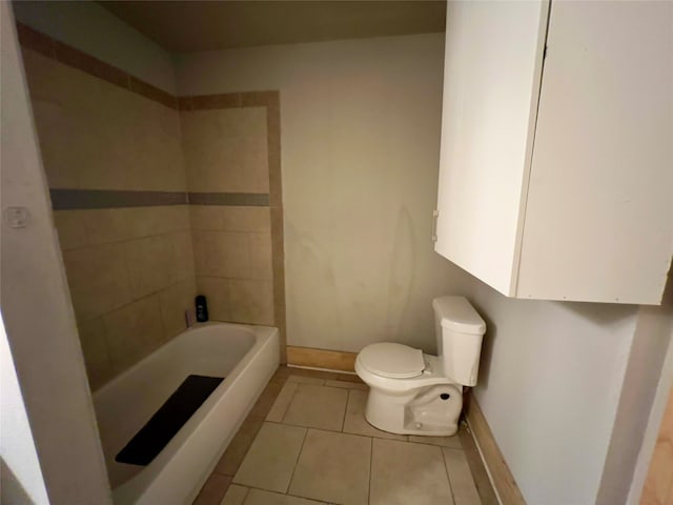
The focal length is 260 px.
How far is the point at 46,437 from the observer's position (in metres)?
0.61

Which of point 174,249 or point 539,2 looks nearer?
point 539,2

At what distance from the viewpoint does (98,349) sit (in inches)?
54.0

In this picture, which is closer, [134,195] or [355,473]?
[355,473]

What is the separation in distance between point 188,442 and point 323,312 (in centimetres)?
108

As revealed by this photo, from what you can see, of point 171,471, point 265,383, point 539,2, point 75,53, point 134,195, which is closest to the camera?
point 539,2

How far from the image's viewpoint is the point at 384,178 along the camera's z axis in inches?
68.9

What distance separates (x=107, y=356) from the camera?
56.1 inches

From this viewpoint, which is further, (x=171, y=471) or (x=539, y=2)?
(x=171, y=471)

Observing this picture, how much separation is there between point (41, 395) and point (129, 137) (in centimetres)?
148

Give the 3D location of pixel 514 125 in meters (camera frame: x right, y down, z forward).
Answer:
(0.36, -0.26, 0.53)

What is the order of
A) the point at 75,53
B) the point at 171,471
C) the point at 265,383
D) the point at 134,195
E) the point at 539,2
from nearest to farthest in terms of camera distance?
the point at 539,2 → the point at 171,471 → the point at 75,53 → the point at 134,195 → the point at 265,383

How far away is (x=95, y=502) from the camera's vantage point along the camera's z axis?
73cm

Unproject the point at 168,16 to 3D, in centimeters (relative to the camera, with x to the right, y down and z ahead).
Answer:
(-92, -130, 143)

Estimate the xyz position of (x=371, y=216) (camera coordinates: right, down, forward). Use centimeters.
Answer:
(24, -25, 180)

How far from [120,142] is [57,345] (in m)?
1.32

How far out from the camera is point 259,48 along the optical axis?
5.72 feet

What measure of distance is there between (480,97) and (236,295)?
1972 mm

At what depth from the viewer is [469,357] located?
4.29 ft

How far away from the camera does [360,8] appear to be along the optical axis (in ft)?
4.52

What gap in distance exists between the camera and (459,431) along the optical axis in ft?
4.99

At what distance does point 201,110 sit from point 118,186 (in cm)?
80

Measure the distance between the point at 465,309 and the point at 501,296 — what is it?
224 millimetres
